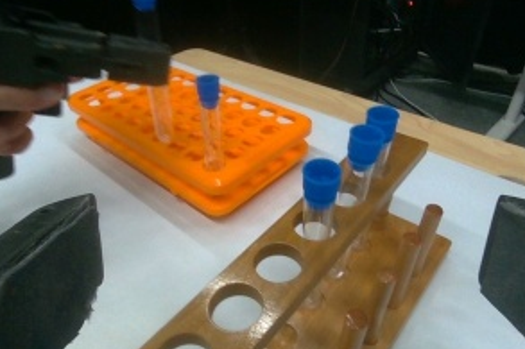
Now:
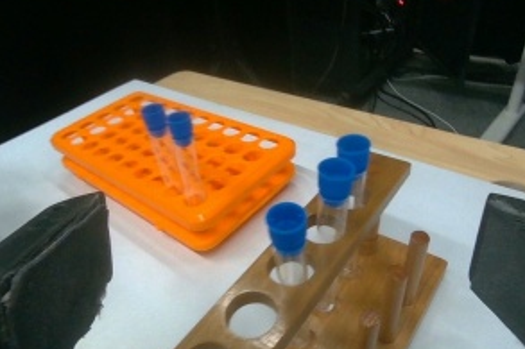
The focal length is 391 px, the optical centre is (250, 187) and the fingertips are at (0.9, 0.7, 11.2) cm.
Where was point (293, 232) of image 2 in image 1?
[328, 184]
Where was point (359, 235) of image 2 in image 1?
[374, 207]
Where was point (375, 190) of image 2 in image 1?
[394, 165]
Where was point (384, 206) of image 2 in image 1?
[400, 182]
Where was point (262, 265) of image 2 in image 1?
[287, 222]
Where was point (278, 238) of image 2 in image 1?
[312, 190]
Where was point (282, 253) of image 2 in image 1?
[313, 205]
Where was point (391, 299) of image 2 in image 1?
[405, 262]
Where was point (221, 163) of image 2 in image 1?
[237, 135]
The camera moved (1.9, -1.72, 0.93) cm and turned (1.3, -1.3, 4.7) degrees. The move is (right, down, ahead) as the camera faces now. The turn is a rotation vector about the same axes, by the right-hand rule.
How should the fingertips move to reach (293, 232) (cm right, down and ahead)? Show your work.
In image 1: (328, 184)
Lens distortion: small
Corrected for the turn = (328, 184) rotated by (-1.3, 1.3, -4.7) degrees = (337, 186)
Disparity in y = 186 - 232 = -46 px
Pixels from centre = 186 - 187 = -1 px
Depth = (focal length * move down - pixels from centre * move ahead) / disparity = (391 * (-1.72) - (-1) * 0.93) / (-46) = (-672.52 - (-0.93)) / (-46) = -671.59 / (-46) = 14.6 cm
Right of the camera = (x - centre x) * depth / focal length = (293 - 250) * 14.6 / 391 = 1.6 cm
Down from the camera = (y - centre y) * depth / focal length = (232 - 187) * 14.6 / 391 = 1.7 cm
Offset = (right, down, depth) - fingertips = (1.6, 1.7, 14.6) - (0.9, 0.7, 11.2) = (0.7, 1.0, 3.4) cm
Between the fingers? no
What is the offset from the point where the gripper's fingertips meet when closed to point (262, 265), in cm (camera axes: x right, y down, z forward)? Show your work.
In image 1: (287, 222)
Lens distortion: small
Corrected for the turn = (287, 222) rotated by (-1.3, 1.3, -4.7) degrees = (299, 228)
Disparity in x = 299 - 262 = 37 px
Pixels from centre = 299 - 250 = 49 px
Depth = (focal length * move right - pixels from centre * move ahead) / disparity = (391 * 1.9 - 49 * 0.93) / 37 = (742.9 - 45.57) / 37 = 697.33 / 37 = 18.8 cm
Right of the camera = (x - centre x) * depth / focal length = (262 - 250) * 18.8 / 391 = 0.6 cm
Down from the camera = (y - centre y) * depth / focal length = (265 - 187) * 18.8 / 391 = 3.8 cm
Offset = (right, down, depth) - fingertips = (0.6, 3.8, 18.8) - (0.9, 0.7, 11.2) = (-0.3, 3.1, 7.6) cm
Between the fingers? no
